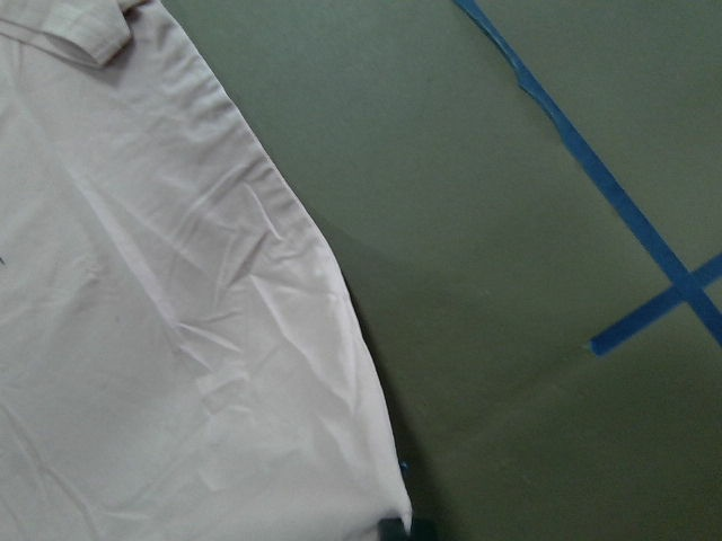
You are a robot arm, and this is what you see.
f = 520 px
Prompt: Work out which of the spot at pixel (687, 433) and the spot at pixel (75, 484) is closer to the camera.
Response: The spot at pixel (687, 433).

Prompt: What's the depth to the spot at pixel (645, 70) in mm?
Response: About 285 millimeters.

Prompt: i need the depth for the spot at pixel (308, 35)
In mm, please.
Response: About 321 millimeters.

